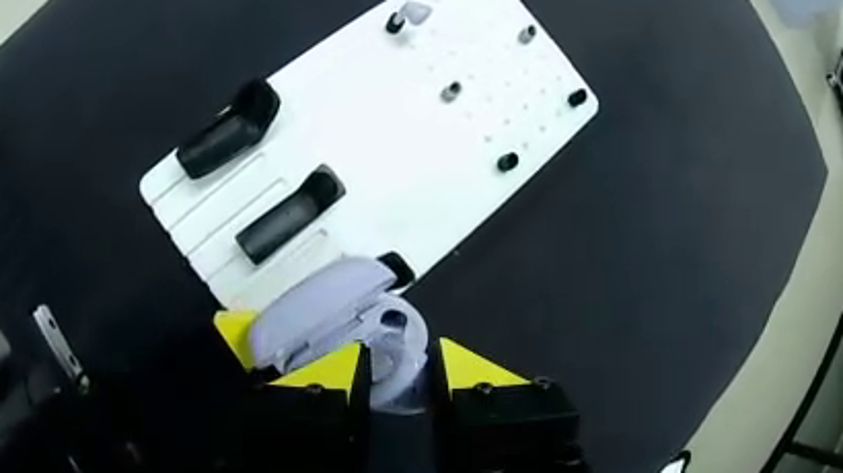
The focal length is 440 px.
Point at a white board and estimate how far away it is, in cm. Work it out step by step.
Pixel: (414, 153)
Endpoints: (300, 58), (448, 252)
Size in pixels = √((448 - 300)² + (252 - 58)²) = 244 px
Physical size ≈ 15.7 cm
Depth = focal length · physical size / size in pixels = 440 · 15.7 / 244 = 28.3 cm
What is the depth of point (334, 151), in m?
0.264
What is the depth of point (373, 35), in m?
0.278
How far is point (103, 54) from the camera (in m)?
0.239
